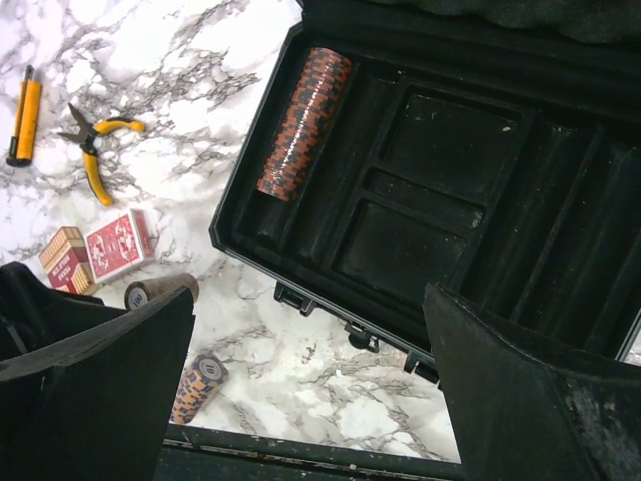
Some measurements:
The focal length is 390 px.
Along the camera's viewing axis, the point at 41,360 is 81 mm out.
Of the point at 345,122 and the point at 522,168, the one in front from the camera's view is the point at 522,168.
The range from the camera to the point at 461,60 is 286 mm.
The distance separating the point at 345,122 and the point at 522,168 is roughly 151 mm.
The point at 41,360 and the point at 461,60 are 304 mm apart.
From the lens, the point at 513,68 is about 271 mm away.
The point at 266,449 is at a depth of 419 mm.
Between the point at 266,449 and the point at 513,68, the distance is 421 mm.
